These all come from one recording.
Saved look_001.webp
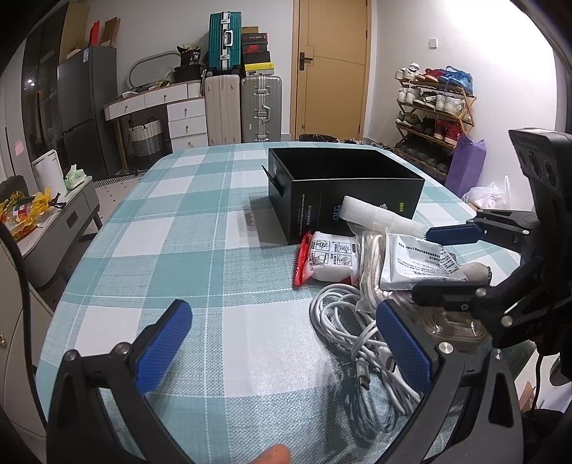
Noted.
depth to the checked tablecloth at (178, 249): 23 centimeters
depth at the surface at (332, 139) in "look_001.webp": 137 centimeters
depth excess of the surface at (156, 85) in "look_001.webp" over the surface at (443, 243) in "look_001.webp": 119 centimeters
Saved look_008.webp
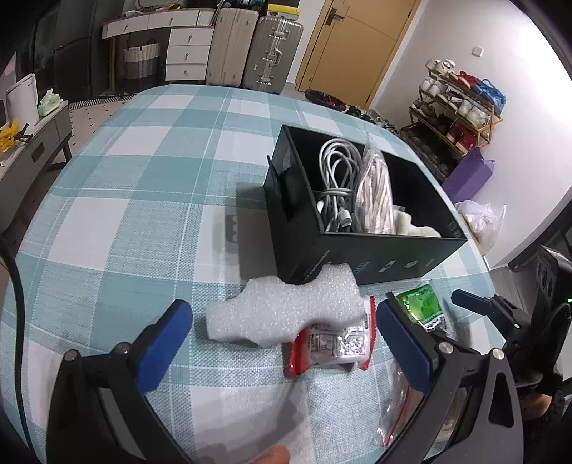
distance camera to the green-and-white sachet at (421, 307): 18 centimeters
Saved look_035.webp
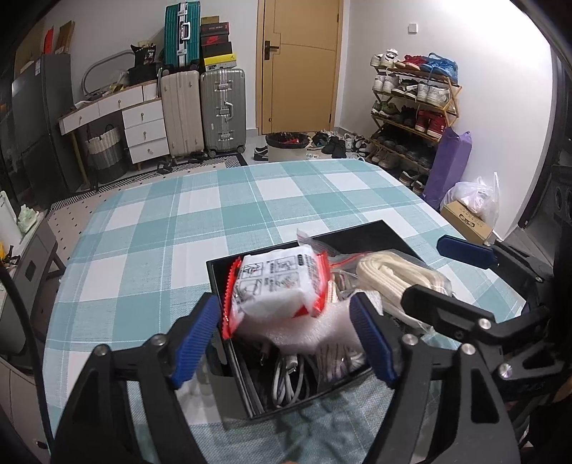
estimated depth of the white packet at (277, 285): 12 centimeters
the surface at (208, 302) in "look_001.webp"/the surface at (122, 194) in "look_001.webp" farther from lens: The surface at (122, 194) in "look_001.webp"
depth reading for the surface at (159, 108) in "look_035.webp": 128 centimeters
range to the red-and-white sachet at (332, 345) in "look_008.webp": 13 centimeters
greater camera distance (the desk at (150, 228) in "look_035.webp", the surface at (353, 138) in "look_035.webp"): The surface at (353, 138) in "look_035.webp"
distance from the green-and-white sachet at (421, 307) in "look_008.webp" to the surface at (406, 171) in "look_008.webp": 17 centimeters
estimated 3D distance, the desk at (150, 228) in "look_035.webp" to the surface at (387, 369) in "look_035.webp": 36 centimeters
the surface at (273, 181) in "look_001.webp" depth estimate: 27 centimeters
